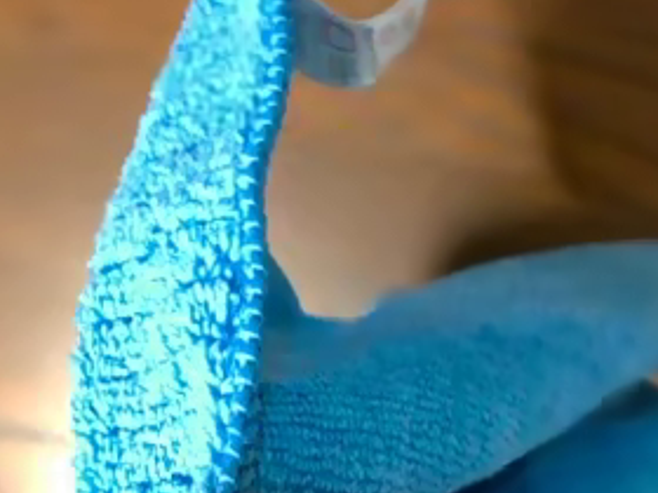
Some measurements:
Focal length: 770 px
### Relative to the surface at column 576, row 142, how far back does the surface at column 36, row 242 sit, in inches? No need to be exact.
2 inches

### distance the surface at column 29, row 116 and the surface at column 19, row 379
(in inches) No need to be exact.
5 inches

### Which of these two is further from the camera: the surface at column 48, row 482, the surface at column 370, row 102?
the surface at column 48, row 482

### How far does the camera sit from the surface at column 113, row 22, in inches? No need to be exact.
14 inches

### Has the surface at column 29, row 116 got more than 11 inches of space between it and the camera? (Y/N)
Y

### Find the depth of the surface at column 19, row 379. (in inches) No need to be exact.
15 inches

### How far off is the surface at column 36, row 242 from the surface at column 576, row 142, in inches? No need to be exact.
10 inches

